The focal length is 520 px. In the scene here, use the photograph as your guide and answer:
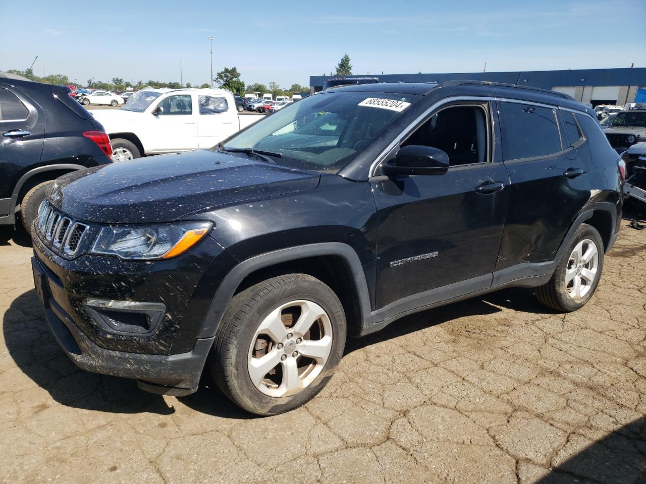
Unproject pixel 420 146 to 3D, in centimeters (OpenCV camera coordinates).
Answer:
(57, -56, 303)

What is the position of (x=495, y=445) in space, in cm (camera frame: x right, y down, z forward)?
(91, 107, 271)

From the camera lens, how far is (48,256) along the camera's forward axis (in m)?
2.68

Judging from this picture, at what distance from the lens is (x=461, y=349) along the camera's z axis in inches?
149

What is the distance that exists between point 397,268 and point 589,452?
4.57ft

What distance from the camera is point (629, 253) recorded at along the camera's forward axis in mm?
6578

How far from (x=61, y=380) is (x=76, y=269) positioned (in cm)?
104

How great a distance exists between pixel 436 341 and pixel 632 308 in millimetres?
2139

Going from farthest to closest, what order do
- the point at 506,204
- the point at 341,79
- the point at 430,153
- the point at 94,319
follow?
the point at 341,79 → the point at 506,204 → the point at 430,153 → the point at 94,319

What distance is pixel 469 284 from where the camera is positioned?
355 centimetres

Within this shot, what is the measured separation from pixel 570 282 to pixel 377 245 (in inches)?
94.3

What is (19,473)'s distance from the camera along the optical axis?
7.59 ft

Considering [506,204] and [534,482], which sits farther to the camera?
[506,204]

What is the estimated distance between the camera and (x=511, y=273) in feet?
12.5

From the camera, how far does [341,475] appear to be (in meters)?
2.43

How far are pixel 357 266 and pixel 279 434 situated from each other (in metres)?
0.98

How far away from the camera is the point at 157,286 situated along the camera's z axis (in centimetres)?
236

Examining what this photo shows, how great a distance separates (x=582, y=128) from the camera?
4.36 m

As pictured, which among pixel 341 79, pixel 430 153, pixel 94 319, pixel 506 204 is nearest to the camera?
pixel 94 319

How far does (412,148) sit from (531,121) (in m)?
1.50

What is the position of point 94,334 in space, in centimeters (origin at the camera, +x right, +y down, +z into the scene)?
(-108, 44, 244)

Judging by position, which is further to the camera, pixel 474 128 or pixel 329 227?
pixel 474 128
